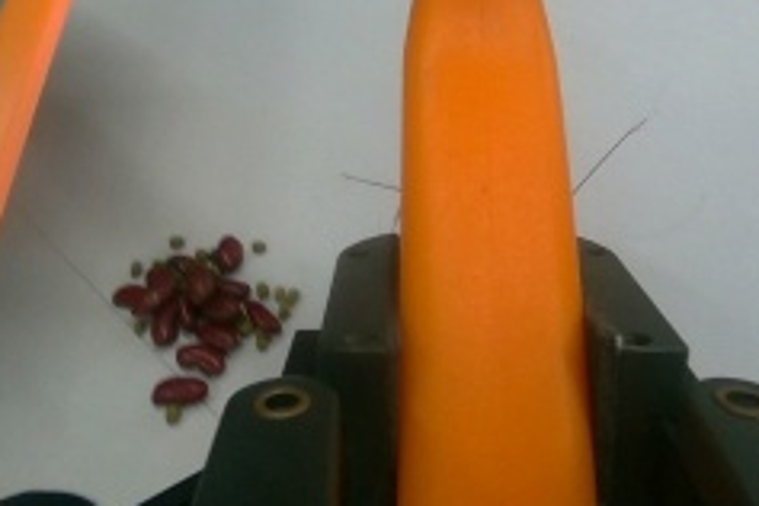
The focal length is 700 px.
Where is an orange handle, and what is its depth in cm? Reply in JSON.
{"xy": [497, 453], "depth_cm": 7.8}
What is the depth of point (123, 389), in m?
0.21
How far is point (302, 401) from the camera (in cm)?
7.2
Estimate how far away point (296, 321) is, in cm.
22.3
